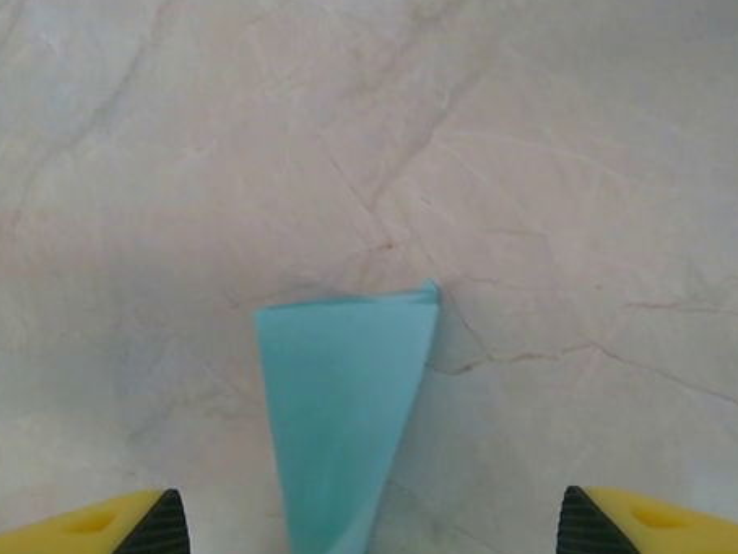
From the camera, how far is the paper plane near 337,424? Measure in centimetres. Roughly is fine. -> The paper plane near 337,424 sits about 25 centimetres away.
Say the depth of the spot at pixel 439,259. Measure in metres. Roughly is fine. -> Depth: 0.23 metres.
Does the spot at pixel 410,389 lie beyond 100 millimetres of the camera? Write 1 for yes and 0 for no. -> 1
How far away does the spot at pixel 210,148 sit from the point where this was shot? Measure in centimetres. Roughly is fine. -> It's about 31 centimetres away.
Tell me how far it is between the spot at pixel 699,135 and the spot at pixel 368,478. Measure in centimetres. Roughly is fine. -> Looks like 17 centimetres.
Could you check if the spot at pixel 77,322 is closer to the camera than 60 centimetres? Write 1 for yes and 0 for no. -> 1
